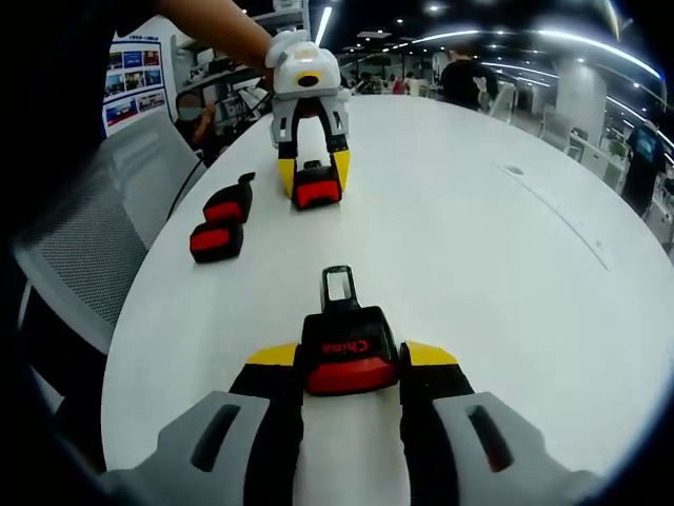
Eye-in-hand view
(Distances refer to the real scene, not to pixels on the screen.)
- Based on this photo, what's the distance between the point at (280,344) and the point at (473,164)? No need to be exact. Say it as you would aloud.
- forty centimetres
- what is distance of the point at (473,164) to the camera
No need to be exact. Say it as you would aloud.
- thirty-three centimetres
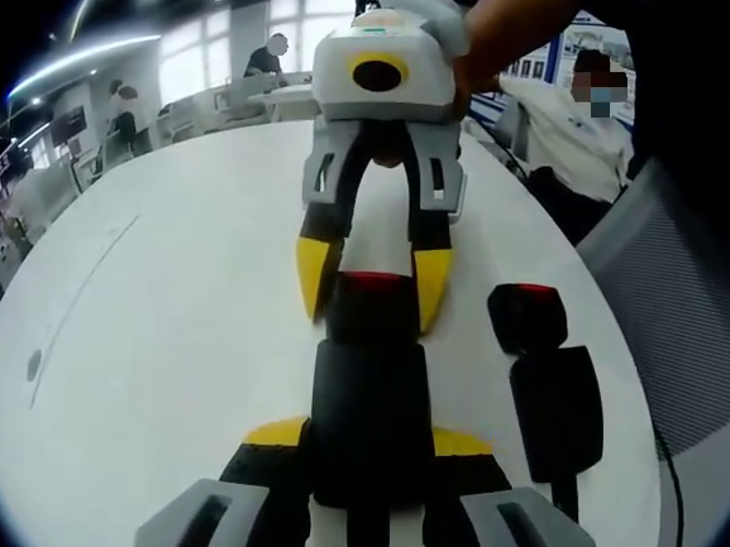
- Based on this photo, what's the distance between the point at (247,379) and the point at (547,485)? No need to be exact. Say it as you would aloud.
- eighteen centimetres
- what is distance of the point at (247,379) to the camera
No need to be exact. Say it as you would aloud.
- thirteen centimetres
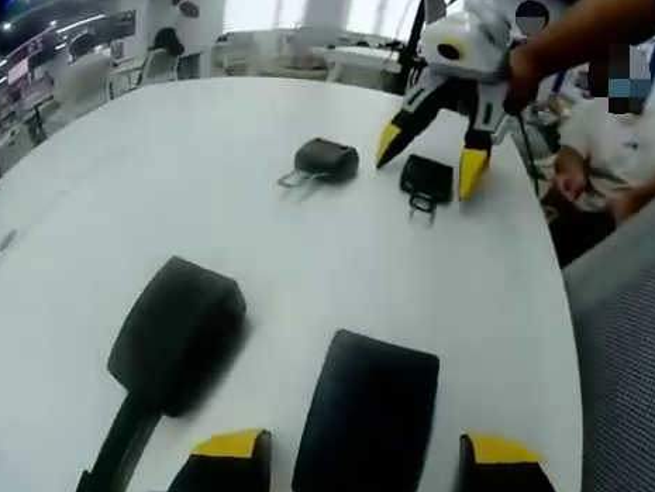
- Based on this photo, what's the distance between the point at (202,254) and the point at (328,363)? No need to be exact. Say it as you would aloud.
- thirteen centimetres
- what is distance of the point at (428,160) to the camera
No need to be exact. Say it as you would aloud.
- twenty-eight centimetres
